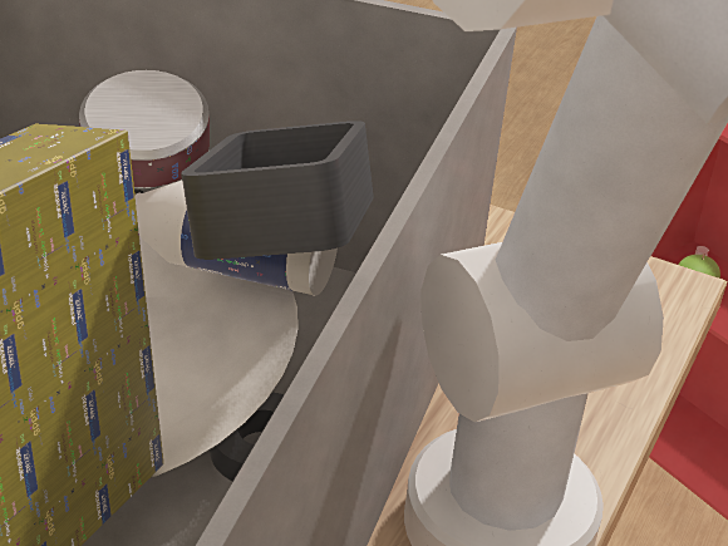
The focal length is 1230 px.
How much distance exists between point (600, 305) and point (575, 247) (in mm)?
46

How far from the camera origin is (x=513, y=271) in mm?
584

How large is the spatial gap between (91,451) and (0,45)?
0.412 meters

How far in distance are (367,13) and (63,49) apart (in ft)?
0.797

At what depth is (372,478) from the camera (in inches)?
26.70

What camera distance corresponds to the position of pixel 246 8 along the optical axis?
0.830m

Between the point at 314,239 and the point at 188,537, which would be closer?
the point at 314,239

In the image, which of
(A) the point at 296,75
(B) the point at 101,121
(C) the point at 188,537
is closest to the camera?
(C) the point at 188,537

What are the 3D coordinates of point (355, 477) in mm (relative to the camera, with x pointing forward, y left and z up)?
(632, 4, -106)

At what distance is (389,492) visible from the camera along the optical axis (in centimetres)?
74.8

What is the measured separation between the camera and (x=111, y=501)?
651 millimetres

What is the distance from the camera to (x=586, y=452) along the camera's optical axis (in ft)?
2.595

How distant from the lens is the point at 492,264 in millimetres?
604

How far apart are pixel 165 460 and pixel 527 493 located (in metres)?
0.208

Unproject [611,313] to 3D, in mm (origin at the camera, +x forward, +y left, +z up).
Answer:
(594, -120, -19)

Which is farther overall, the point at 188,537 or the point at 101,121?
the point at 101,121

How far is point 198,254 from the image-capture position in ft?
2.149
